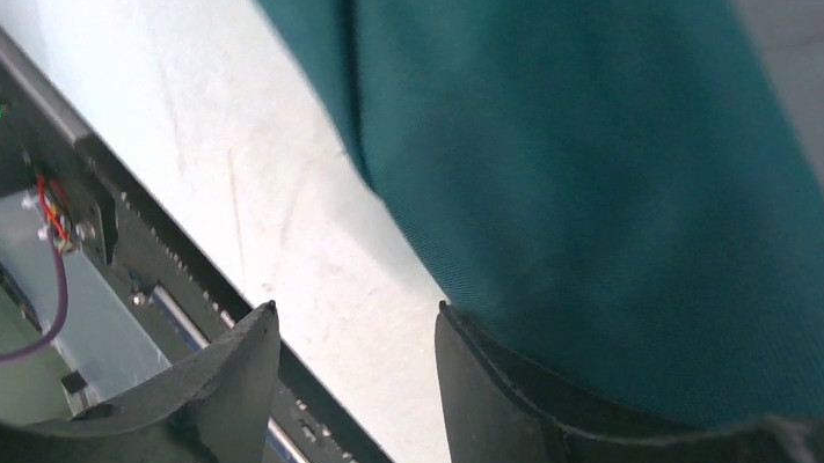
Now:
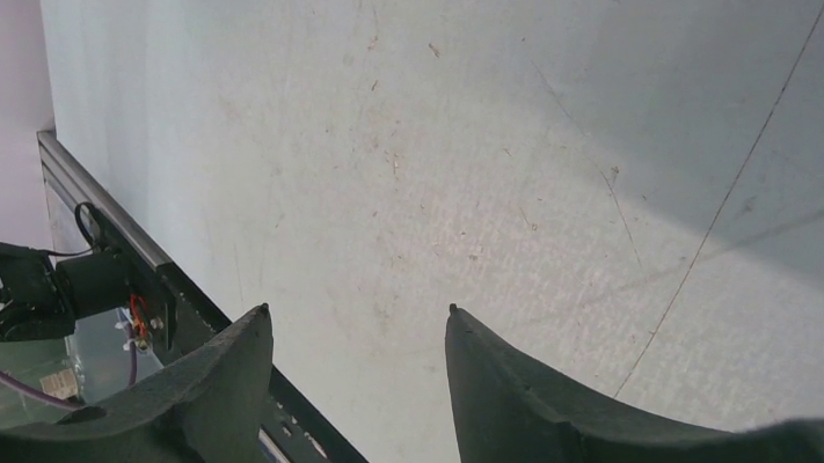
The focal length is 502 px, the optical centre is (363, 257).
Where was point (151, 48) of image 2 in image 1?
out of view
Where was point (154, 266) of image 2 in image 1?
[71, 139]
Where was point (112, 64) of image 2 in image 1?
out of view
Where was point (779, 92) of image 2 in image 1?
out of view
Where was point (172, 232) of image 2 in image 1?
[97, 93]
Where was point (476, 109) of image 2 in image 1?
out of view
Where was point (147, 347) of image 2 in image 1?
[75, 249]
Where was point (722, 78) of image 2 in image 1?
out of view
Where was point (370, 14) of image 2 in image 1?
out of view
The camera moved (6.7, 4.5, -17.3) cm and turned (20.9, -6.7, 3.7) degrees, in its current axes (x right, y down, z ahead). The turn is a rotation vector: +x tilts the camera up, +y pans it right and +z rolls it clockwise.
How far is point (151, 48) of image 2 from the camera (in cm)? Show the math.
In image 1: out of view, so can't triangulate
Depth by eye ≈ 38.9 cm
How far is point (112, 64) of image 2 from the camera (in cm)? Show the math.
In image 1: out of view, so can't triangulate
Depth by eye ≈ 45.0 cm
